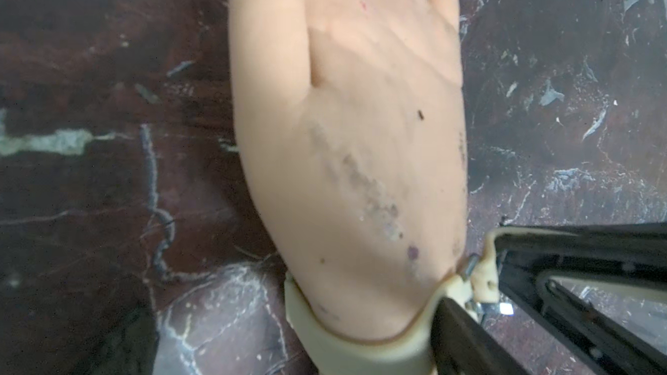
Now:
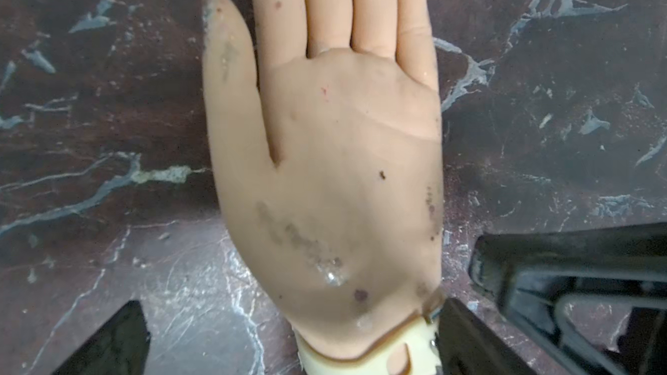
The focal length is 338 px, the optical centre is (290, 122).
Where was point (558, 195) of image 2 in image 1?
[521, 169]
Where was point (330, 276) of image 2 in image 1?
moved
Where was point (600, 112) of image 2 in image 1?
[556, 83]
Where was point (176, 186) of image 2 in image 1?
[68, 159]
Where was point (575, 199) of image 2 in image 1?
[535, 173]
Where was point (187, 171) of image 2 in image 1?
[86, 137]
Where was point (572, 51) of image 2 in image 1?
[534, 16]
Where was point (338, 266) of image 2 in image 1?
moved
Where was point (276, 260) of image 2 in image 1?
moved
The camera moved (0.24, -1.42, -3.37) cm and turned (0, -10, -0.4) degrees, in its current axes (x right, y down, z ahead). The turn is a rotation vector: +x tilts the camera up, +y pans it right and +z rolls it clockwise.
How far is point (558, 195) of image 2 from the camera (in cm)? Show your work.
Same point in image 1: (521, 169)
Lens distortion: small
Corrected for the turn = (521, 169) rotated by (0, 10, 0.4) degrees = (620, 178)
Disparity in x = 620 - 558 = 62 px
Pixels from centre = 620 - 290 = 330 px
Depth = (focal length * move right - pixels from centre * move ahead) / disparity = (338 * 0.24 - 330 * (-3.37)) / 62 = (81.12 - (-1112.1)) / 62 = 1193.22 / 62 = 19.2 cm
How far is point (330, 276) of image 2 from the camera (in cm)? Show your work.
Same point in image 1: it moved, so can't triangulate
Depth by eye: about 10.3 cm
